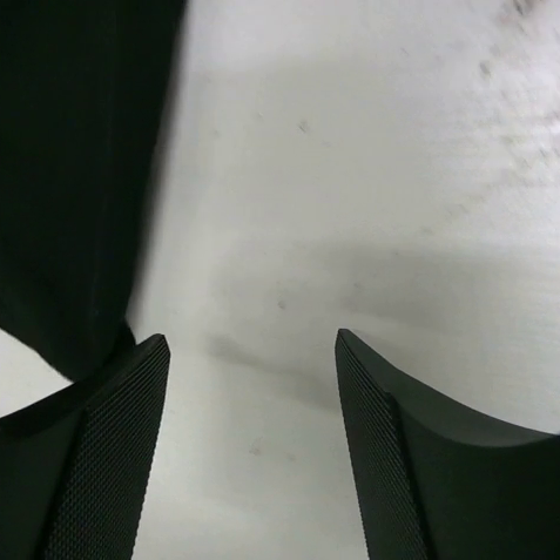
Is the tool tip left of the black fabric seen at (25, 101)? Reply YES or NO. NO.
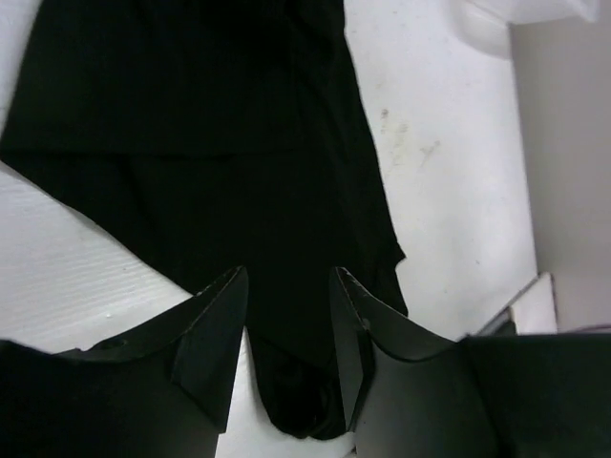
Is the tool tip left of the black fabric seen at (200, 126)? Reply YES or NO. NO.
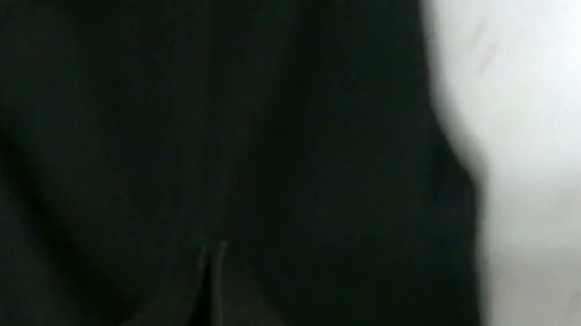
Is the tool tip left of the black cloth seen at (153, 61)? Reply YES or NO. NO.
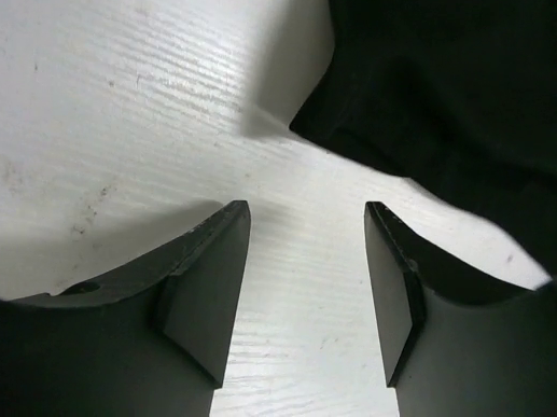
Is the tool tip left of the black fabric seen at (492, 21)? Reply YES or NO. YES.
